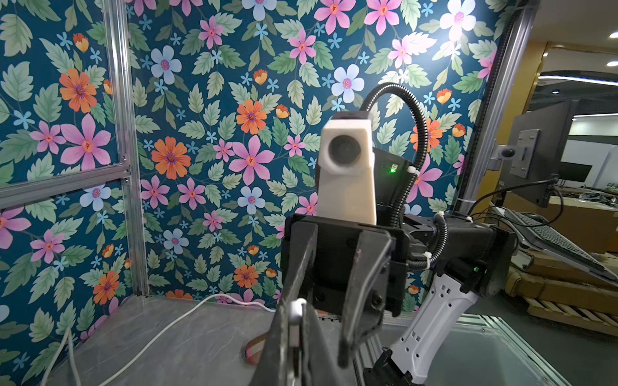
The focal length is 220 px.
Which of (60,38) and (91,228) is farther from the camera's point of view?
(91,228)

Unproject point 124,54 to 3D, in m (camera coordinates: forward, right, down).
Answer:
(0.586, -0.473, -0.358)

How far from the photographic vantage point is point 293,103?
0.633 meters

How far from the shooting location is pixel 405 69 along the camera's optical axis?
61.2cm

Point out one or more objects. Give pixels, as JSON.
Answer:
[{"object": "white cable", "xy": [296, 309]}]

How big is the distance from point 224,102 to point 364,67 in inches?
16.30

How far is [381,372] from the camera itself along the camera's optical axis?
443 mm

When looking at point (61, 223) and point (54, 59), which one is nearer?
point (54, 59)

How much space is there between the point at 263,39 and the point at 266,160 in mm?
314

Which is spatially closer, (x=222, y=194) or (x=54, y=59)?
(x=54, y=59)

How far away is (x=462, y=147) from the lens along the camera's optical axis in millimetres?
651

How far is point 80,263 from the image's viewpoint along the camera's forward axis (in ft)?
1.830

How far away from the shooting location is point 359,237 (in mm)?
154

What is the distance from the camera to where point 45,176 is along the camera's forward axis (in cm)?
45.3

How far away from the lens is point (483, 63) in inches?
23.72

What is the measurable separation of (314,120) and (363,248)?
0.553m

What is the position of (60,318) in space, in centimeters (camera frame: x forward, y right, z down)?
(51.8, -57.3, 28.2)

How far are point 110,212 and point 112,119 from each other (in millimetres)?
251
